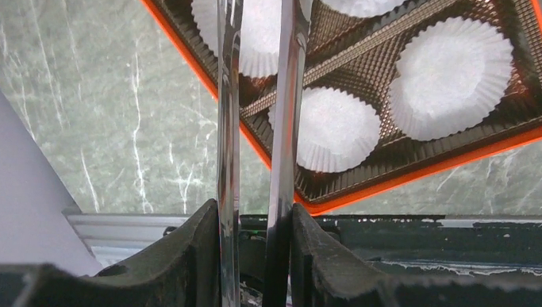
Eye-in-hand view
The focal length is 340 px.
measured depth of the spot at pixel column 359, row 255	390 mm
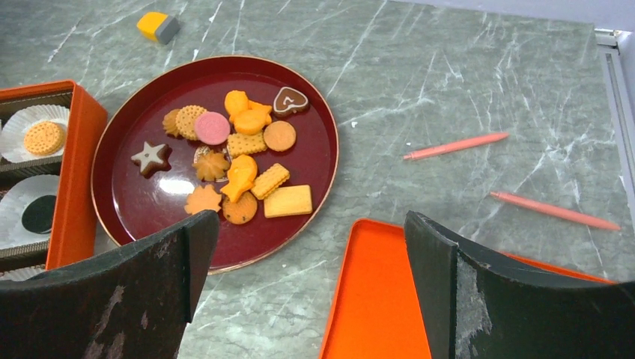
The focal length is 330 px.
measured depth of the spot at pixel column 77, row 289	65 mm
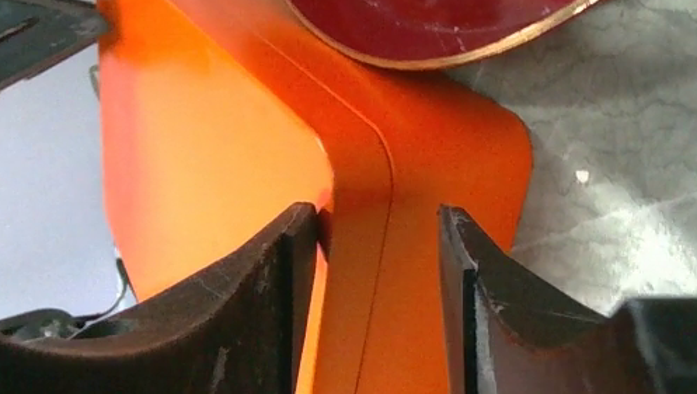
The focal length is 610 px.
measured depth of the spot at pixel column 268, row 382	103 mm
